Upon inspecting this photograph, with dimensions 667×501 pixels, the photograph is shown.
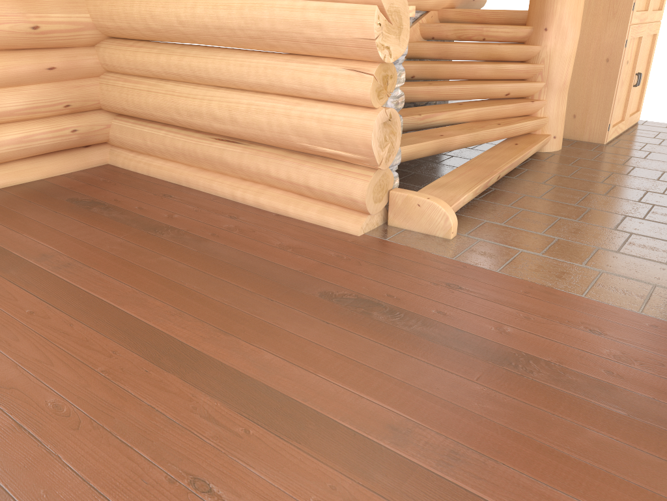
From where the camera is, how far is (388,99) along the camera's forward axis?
4.06 metres

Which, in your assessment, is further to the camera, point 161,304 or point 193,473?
point 161,304

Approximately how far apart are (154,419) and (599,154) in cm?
573

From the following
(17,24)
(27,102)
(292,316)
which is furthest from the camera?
(27,102)

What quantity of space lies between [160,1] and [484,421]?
3989 mm

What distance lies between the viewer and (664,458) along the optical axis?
84.8 inches

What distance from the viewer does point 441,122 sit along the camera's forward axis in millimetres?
5568

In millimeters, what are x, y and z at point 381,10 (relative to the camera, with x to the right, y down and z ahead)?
(297, -1491, 3589)

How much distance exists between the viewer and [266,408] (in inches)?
93.8

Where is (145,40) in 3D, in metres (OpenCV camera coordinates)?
(-1.67, -1.87, 5.15)

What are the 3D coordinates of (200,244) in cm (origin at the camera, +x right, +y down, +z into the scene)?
(-91, -4, 393)

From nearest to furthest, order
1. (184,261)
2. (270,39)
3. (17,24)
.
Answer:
(184,261) → (270,39) → (17,24)

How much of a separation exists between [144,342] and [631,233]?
3.46 m

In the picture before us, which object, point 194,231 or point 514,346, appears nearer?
point 514,346

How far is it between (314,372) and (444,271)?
132 cm

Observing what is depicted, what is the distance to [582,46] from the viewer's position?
6665 millimetres

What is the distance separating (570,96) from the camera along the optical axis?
6910 mm

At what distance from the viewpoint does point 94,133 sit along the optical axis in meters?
5.55

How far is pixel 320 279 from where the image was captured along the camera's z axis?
137 inches

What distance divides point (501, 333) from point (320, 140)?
189cm

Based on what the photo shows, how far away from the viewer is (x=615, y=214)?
4590 mm

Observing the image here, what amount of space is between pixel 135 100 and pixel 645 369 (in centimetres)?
454

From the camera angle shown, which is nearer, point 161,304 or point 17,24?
point 161,304
